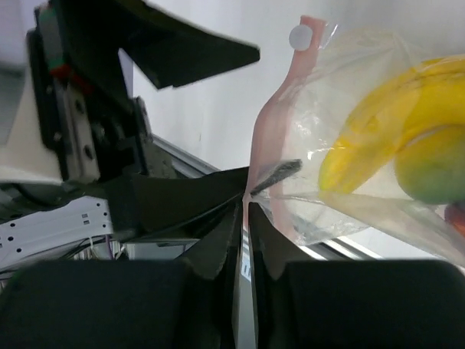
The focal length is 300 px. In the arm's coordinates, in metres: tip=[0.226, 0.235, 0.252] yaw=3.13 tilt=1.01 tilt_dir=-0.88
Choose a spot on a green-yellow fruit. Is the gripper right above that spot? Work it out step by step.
Green-yellow fruit: pixel (443, 169)
Where the gripper would land: (244, 207)
Error right in the image ≈ 0.041 m
Error up in the image ≈ 0.000 m
Image right, in the arm's axes = (cos(yaw), sin(yaw)) = (cos(3.13), sin(3.13)) = (-1.000, 0.012)
Image up, in the arm's axes = (-sin(yaw), cos(yaw)) = (-0.012, -1.000)
Move = error right × image right + error up × image up = 0.041 × (-1.000, 0.012) + 0.000 × (-0.012, -1.000) = (-0.041, 0.000) m
Goal = tip + move = (0.226, 0.235) + (-0.041, 0.000) = (0.185, 0.235) m
Distance to move = √((-0.041)² + 0.000²) = 0.041 m
Lined up (within 0.02 m)? 0.041 ≥ 0.02, so no
